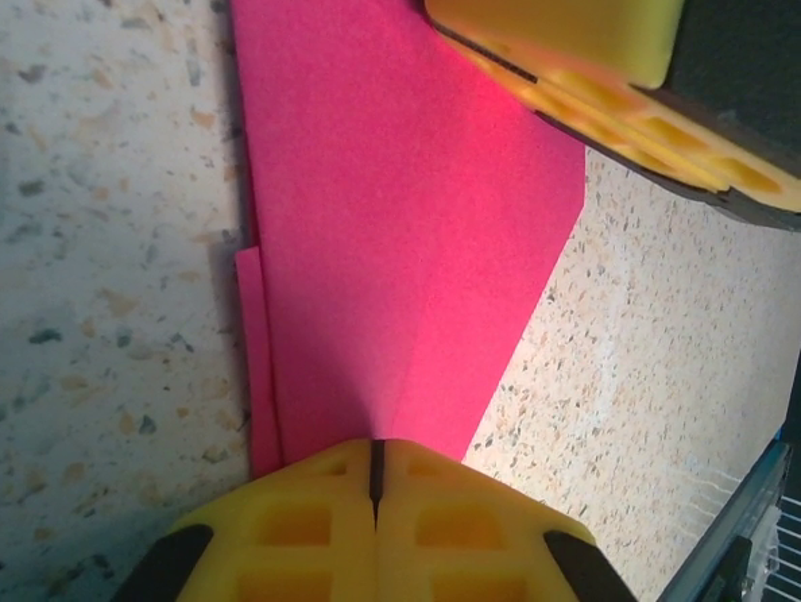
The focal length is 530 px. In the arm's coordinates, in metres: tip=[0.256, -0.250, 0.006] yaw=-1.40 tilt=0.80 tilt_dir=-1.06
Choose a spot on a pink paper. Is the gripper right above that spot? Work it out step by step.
Pink paper: pixel (418, 200)
Where the gripper would land: (363, 462)
Error right in the image ≈ 0.011 m
Error up in the image ≈ 0.047 m
Image right, in the arm's axes = (cos(yaw), sin(yaw)) = (cos(-1.40), sin(-1.40)) = (0.170, -0.985)
Image up, in the arm's axes = (-sin(yaw), cos(yaw)) = (0.985, 0.170)
Move = error right × image right + error up × image up = 0.011 × (0.170, -0.985) + 0.047 × (0.985, 0.170) = (0.048, -0.003) m
New position = tip + move = (0.256, -0.250) + (0.048, -0.003) = (0.304, -0.253) m
Distance to move = √(0.048² + (-0.003)²) = 0.048 m
Lined up (within 0.02 m)? 0.048 ≥ 0.02, so no
